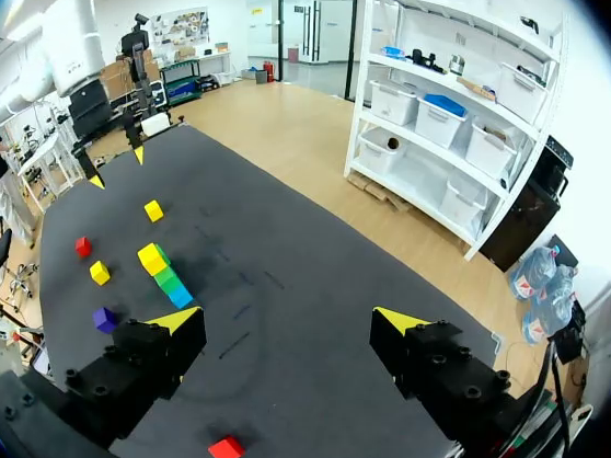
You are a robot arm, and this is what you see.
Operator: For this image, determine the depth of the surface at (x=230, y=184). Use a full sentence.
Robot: The surface at (x=230, y=184) sits 521 mm from the camera.
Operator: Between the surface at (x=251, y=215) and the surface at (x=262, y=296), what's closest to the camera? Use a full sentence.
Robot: Out of the surface at (x=251, y=215) and the surface at (x=262, y=296), closest to the camera is the surface at (x=262, y=296).
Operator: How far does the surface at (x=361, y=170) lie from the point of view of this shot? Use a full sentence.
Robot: The surface at (x=361, y=170) has a depth from the camera of 1613 mm.
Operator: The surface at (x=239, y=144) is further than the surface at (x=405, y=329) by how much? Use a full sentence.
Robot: The depth gap between the surface at (x=405, y=329) and the farther surface at (x=239, y=144) is 1914 mm.
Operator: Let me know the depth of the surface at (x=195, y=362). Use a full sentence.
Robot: The surface at (x=195, y=362) has a depth from the camera of 263 mm.
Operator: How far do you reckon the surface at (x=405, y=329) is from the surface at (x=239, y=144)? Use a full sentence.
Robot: In the real scene, the surface at (x=405, y=329) and the surface at (x=239, y=144) are separated by 2187 mm, point to point.
